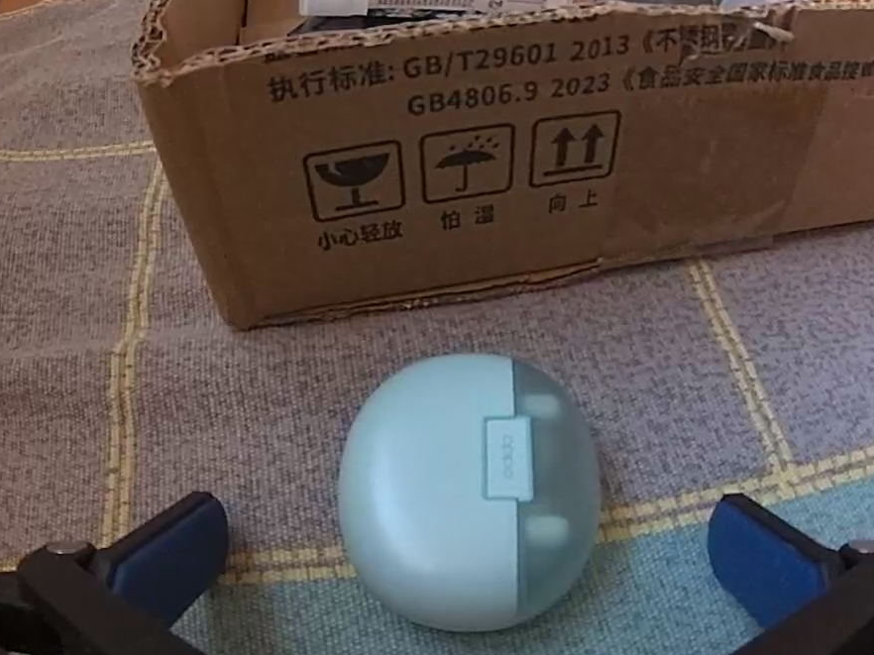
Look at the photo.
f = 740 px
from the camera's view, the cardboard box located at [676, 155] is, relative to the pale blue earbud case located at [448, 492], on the right.
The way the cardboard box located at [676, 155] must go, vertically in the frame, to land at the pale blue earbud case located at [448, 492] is down.
